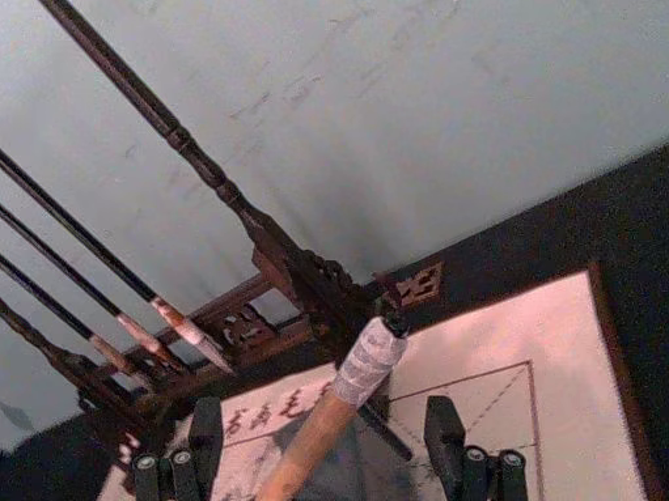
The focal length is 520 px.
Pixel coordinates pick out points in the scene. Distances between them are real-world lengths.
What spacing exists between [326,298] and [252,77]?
17.0cm

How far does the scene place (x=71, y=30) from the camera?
0.824 feet

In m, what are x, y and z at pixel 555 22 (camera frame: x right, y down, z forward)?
(0.130, -0.135, 0.312)

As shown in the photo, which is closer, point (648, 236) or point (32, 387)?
point (648, 236)

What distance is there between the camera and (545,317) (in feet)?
0.963

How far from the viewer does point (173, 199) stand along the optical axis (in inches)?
17.90

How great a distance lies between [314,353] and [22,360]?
0.507 metres

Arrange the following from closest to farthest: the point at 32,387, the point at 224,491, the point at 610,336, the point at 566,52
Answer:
the point at 610,336, the point at 566,52, the point at 224,491, the point at 32,387

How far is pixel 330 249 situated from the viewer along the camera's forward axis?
1.484 feet

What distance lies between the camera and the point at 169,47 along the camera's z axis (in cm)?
36.6

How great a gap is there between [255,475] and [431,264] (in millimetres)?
204

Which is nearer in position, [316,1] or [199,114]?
[316,1]

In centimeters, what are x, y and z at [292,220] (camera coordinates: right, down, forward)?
(-3.6, -2.6, 44.2)

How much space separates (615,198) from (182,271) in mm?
376

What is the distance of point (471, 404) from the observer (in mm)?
282

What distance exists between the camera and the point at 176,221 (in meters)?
0.471

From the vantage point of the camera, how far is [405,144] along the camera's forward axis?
1.242 feet

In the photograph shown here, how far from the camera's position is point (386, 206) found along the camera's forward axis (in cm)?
41.3

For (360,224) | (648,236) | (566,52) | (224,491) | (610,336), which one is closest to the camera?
(610,336)

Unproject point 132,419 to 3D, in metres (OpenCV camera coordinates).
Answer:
(-0.179, 0.150, 0.444)

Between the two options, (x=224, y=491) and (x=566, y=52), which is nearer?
(x=566, y=52)

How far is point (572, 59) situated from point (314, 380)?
0.279m

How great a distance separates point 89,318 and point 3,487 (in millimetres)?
387
